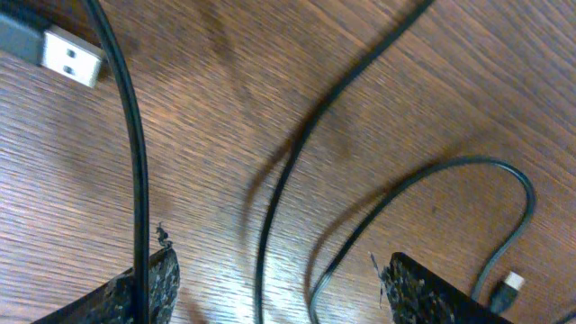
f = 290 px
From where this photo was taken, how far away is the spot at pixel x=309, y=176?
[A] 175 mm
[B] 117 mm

[B]

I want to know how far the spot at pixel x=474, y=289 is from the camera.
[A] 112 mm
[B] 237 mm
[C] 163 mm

[C]

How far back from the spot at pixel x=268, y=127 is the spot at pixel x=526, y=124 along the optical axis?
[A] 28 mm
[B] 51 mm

[A]

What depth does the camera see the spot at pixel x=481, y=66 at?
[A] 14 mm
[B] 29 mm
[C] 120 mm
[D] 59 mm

[C]

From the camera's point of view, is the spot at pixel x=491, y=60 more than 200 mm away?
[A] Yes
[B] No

[B]

